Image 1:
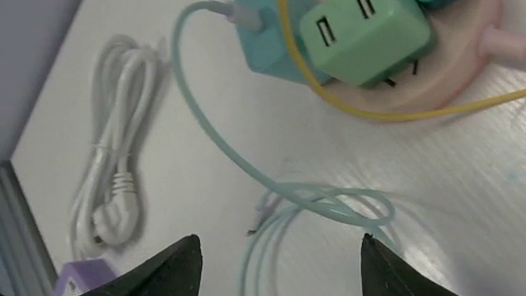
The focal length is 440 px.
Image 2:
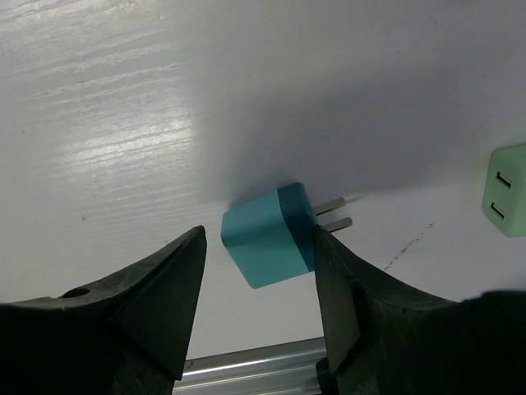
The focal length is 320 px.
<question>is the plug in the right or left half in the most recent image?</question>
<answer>right</answer>
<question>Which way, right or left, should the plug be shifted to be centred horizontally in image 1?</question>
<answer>left</answer>
